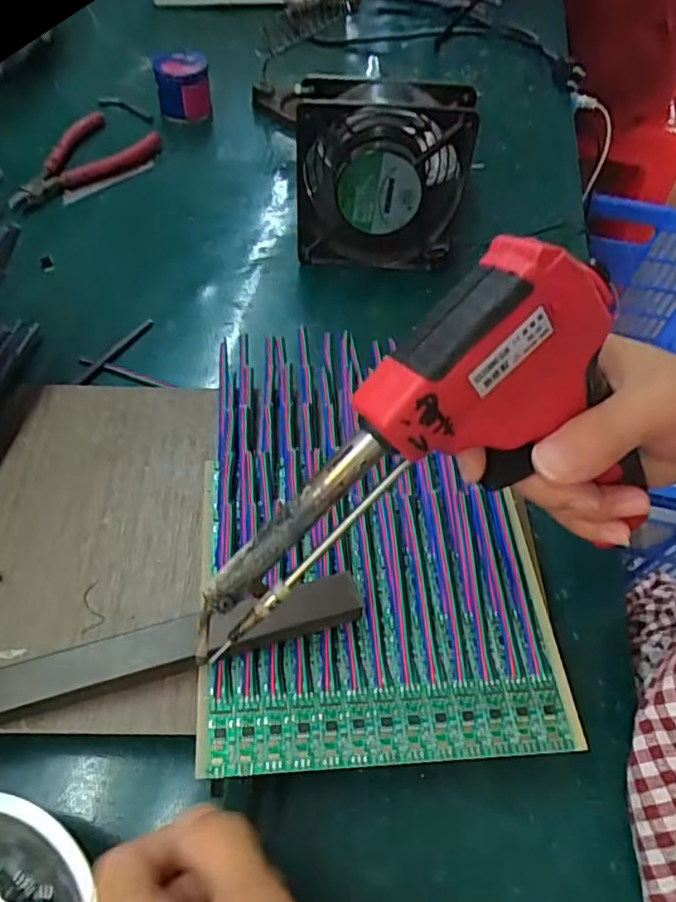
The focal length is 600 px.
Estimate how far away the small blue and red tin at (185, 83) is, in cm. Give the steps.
Edges: (182, 52), (182, 123)
Actual span across the view ≈ 7.1 cm
Span in the image = 123 − 52 = 71 px
Distance from the camera = focal length × actual span ÷ span in the image = 600 × 7.1 ÷ 71 = 60.0 cm
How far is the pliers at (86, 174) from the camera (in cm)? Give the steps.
Edges: (8, 205), (160, 133)
Actual span across the view ≈ 15.5 cm
Span in the image = √((160 − 8)² + (205 − 133)²) = 168 px
Distance from the camera = focal length × actual span ÷ span in the image = 600 × 15.5 ÷ 168 = 55.4 cm
